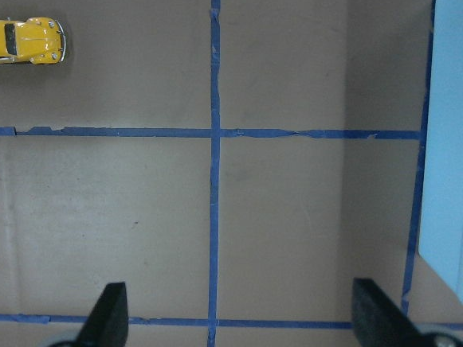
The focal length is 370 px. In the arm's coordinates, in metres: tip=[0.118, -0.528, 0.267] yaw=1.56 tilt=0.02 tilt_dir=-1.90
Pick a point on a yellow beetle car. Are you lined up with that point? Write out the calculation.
Yellow beetle car: at (35, 40)
Going straight down, the gripper lands at: (226, 180)
Offset right in the picture: about -0.196 m
Offset up in the picture: about 0.159 m
Picture right, in the arm's axes = (cos(yaw), sin(yaw)) = (cos(1.56), sin(1.56)) = (0.011, 1.000)
Picture up, in the arm's axes = (-sin(yaw), cos(yaw)) = (-1.000, 0.011)
Move = offset right * picture right + offset up * picture up = -0.196 * (0.011, 1.000) + 0.159 * (-1.000, 0.011) = (-0.161, -0.194) m
Goal = tip + move = (0.118, -0.528) + (-0.161, -0.194) = (-0.043, -0.722) m
Distance to move = sqrt((-0.161)^2 + (-0.194)^2) = 0.252 m
Lined up (within 0.02 m)? 0.252 >= 0.02, so no
